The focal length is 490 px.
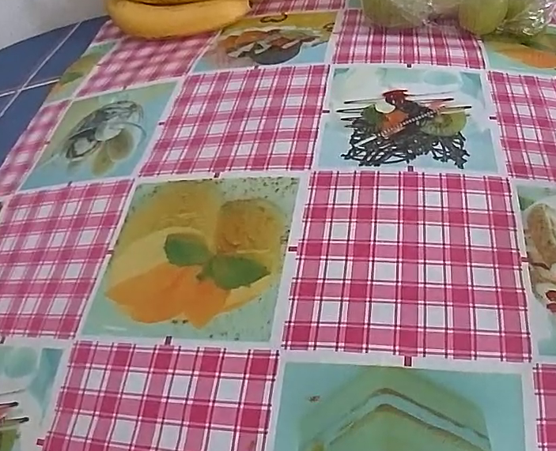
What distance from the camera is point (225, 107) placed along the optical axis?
1.217ft

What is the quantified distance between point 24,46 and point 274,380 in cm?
63.9

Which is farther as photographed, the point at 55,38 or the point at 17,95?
the point at 55,38

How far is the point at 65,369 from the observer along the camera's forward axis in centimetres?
24.7

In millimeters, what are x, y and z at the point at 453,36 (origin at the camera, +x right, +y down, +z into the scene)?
(148, -178, 397)

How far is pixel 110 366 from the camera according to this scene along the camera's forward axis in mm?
242

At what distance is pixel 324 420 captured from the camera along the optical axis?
202 millimetres

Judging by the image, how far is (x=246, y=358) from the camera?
0.756ft

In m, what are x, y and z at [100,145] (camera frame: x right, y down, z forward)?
(-0.144, -0.070, 0.377)

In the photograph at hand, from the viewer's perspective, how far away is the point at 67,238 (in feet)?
1.035

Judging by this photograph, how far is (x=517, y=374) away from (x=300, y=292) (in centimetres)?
11.7

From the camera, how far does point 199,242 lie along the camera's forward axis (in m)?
0.286

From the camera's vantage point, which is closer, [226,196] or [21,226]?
[226,196]

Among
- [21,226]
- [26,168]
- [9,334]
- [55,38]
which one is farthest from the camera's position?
[55,38]

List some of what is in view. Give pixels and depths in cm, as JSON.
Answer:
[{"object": "checked tablecloth", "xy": [412, 260], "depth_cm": 25.1}]

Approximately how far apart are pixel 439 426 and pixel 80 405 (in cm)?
18.3

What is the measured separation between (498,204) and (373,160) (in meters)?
0.083

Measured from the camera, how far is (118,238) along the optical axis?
303 mm
